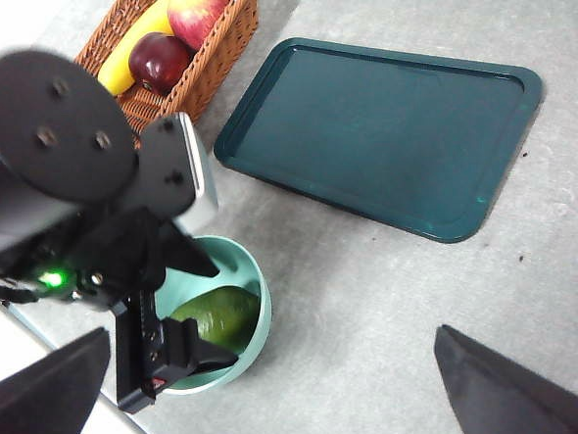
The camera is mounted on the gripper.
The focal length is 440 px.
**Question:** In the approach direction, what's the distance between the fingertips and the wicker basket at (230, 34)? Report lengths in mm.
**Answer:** 416 millimetres from the fingertips.

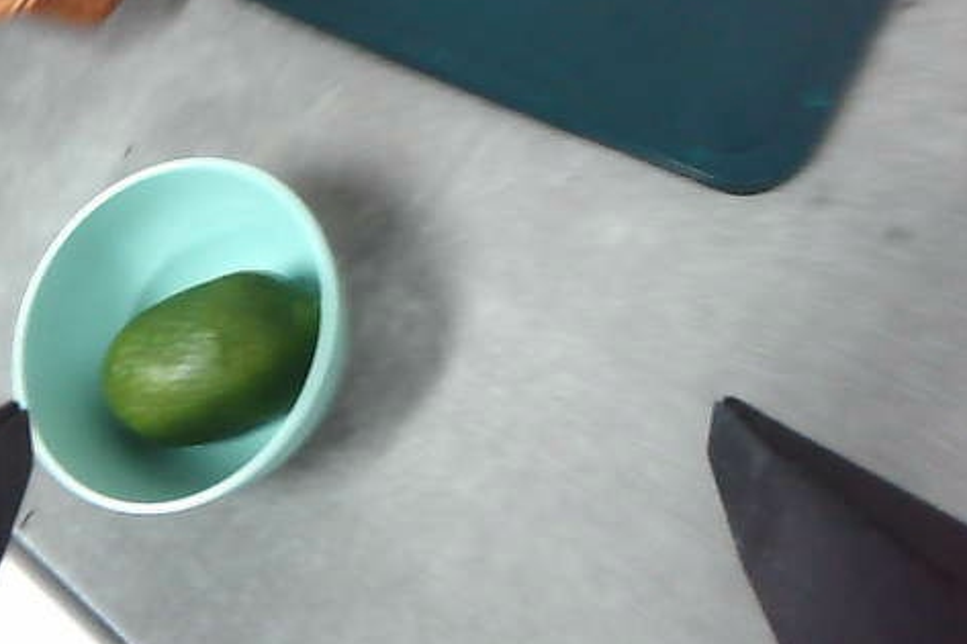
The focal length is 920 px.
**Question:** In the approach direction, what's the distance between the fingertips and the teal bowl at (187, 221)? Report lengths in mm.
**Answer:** 217 millimetres from the fingertips.

